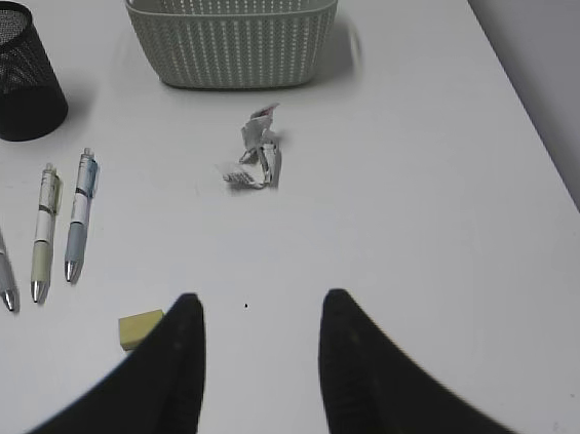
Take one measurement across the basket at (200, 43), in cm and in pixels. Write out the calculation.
Actual size ≈ 17.9 cm
Opposite edges: (141, 44), (323, 44)
Size in the image = 323 − 141 = 182 px
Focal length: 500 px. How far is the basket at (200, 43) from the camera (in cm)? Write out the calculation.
Distance = focal length × actual size / size in the image = 500 × 17.9 / 182 = 49.2 cm
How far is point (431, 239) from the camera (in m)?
0.409
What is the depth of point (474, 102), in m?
0.508
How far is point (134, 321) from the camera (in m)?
0.360
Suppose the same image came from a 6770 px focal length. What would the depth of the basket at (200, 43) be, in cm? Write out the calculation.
Distance = focal length × actual size / size in the image = 6770 × 17.9 / 182 = 665.8 cm
